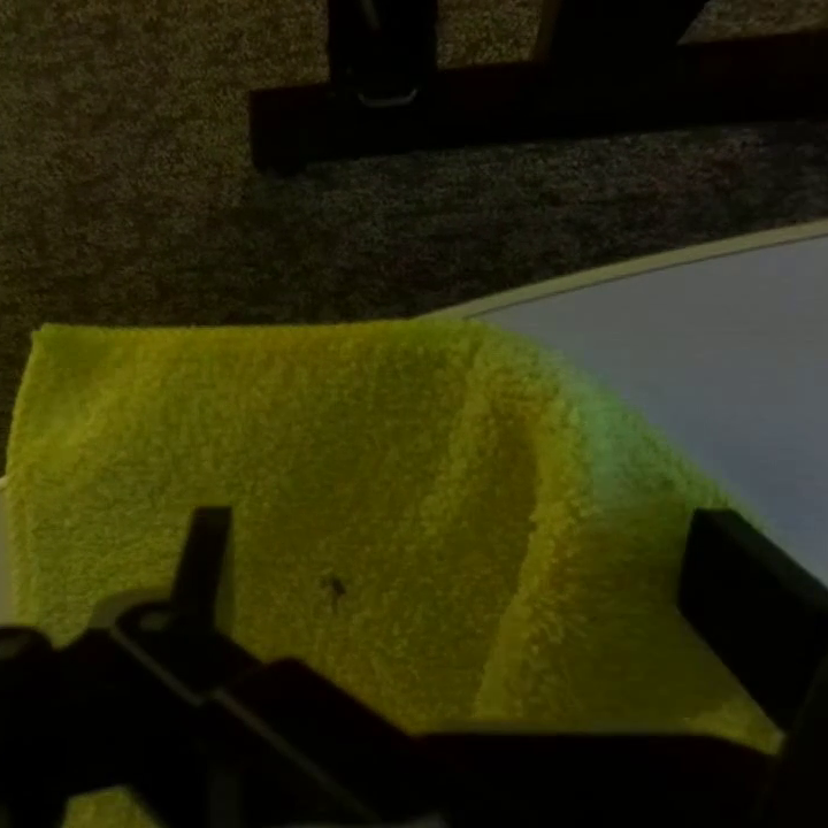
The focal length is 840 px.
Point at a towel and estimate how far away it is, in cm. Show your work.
Position in the image: (465, 501)
Edge pixels: (7, 501), (685, 539)
Size in pixels = √((685 - 7)² + (539 - 501)²) = 679 px
True size ≈ 14.8 cm
Depth = focal length · true size / size in pixels = 840 · 14.8 / 679 = 18.3 cm
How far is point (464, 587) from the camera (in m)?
0.176
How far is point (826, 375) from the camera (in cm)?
16.1
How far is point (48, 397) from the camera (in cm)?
19.9
